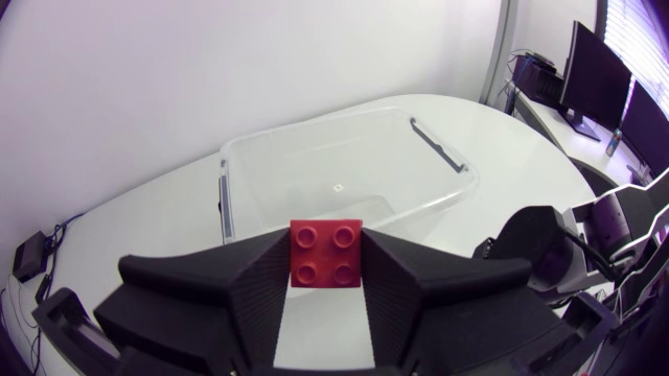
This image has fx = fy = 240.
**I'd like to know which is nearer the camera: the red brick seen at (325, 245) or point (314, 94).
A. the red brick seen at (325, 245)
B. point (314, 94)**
A.

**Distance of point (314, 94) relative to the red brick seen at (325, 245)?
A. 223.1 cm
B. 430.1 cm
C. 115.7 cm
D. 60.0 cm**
D.

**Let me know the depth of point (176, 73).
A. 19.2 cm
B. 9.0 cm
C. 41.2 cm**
C.

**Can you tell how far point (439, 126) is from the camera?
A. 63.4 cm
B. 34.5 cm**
A.

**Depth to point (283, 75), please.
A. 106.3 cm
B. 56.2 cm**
B.

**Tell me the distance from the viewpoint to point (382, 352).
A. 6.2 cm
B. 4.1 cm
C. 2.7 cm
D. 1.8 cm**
A.

